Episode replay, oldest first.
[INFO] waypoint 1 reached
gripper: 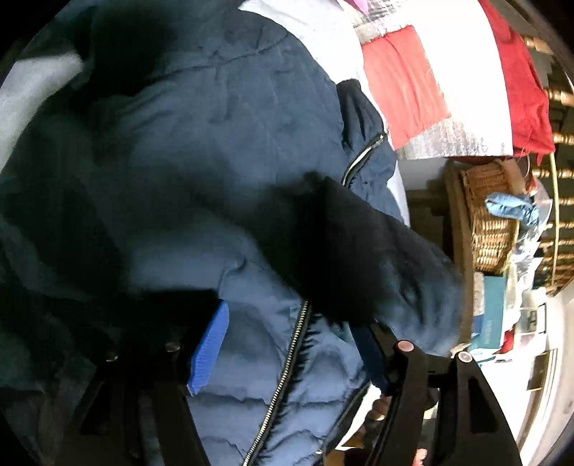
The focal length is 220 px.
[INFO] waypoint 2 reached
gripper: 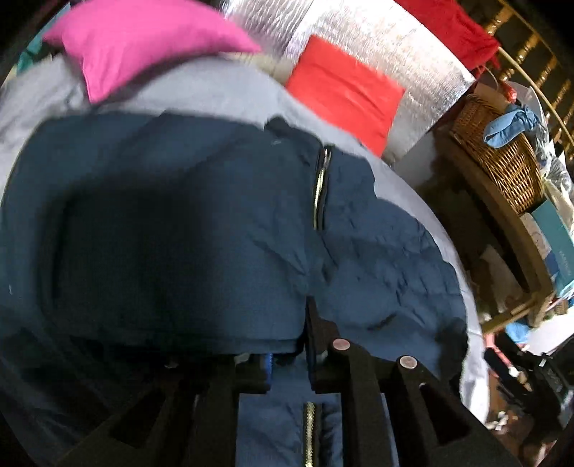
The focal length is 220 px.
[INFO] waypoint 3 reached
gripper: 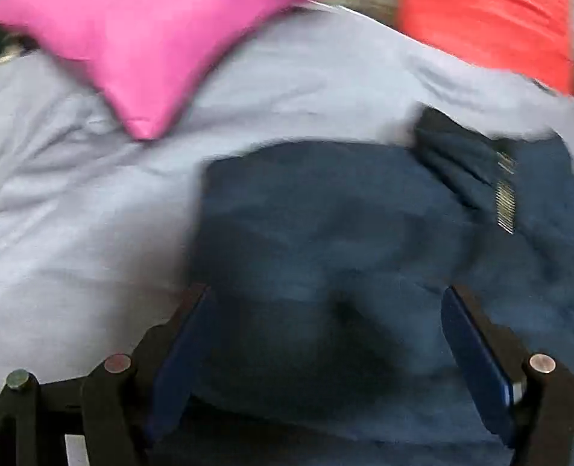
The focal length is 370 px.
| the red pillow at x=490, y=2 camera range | 543 millimeters. |
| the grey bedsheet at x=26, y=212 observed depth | 285 millimeters. |
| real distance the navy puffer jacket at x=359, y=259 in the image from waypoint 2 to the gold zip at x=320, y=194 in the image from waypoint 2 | 75 millimeters. |
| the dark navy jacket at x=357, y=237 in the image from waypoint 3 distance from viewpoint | 231 millimeters. |
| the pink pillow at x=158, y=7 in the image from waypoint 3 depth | 289 millimeters. |
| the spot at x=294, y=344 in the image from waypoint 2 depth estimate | 87 millimeters. |
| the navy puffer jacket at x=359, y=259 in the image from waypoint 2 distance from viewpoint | 206 millimeters. |
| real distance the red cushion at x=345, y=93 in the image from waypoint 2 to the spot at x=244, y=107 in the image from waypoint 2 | 414 millimeters. |
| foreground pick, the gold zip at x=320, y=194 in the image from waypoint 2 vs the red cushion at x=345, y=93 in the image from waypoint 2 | The gold zip. |
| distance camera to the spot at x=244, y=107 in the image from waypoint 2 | 321 millimeters. |
